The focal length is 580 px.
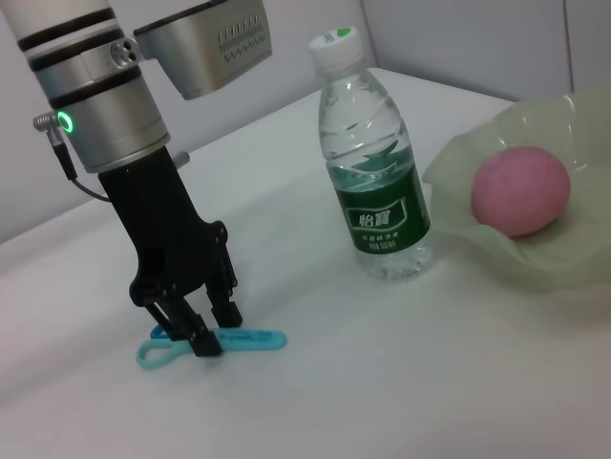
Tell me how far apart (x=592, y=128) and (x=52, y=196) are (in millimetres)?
641

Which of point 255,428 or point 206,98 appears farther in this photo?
point 206,98

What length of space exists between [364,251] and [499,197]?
3.93 inches

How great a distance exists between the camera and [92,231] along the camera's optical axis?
685 millimetres

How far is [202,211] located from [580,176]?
375 mm

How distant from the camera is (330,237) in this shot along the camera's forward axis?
50.7 centimetres

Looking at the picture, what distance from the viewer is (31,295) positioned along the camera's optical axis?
1.957ft

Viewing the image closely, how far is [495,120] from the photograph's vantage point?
47.0 centimetres

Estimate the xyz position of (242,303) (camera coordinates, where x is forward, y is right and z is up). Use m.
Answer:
(0.467, -0.056, -0.058)

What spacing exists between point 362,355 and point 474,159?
183 mm

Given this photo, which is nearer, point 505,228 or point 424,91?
point 505,228

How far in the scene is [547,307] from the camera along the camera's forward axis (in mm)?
360

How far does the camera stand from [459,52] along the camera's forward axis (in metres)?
0.665

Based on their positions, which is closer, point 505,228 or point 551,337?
point 551,337

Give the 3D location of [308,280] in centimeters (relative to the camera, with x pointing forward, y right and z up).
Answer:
(46.4, -0.2, -4.0)

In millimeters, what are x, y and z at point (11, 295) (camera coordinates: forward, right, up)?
(611, -314, -67)

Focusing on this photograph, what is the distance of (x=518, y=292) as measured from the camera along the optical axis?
1.243 ft

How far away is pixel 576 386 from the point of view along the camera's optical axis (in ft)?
1.008

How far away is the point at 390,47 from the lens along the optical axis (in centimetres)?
81.8

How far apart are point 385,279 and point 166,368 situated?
0.573ft

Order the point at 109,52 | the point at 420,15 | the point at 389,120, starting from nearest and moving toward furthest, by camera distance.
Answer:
the point at 109,52, the point at 389,120, the point at 420,15

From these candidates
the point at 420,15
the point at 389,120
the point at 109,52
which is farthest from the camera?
the point at 420,15

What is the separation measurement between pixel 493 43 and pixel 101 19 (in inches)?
16.69
